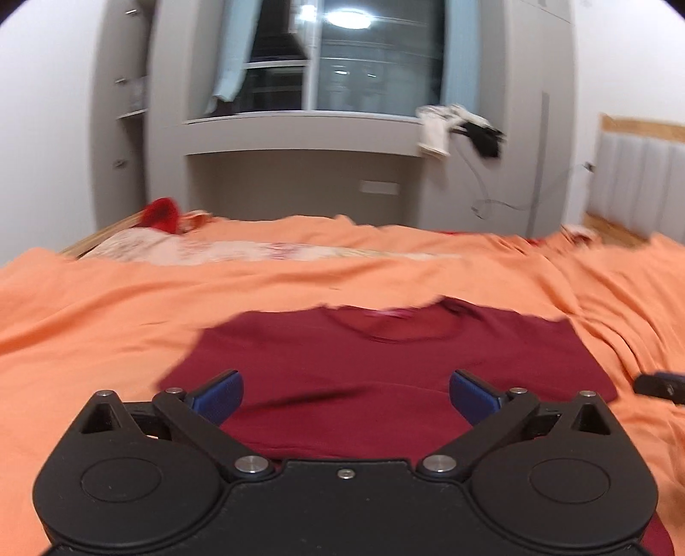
Looking from the camera, how much further away is the spot at pixel [600, 261] than the spot at pixel [257, 332] (centimetres)? Answer in JSON.
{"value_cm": 16.4}
From the camera, how far is the spot at pixel [209, 280] (centimetres)? Answer in JSON.
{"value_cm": 46.9}
Which is nearer in depth, the spot at pixel [433, 291] or the spot at pixel [184, 104]? Answer in JSON.
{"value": "spot at pixel [433, 291]"}
From the camera, how far is the spot at pixel [452, 332] (centimetres)? Answer in JSON.
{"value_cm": 38.9}
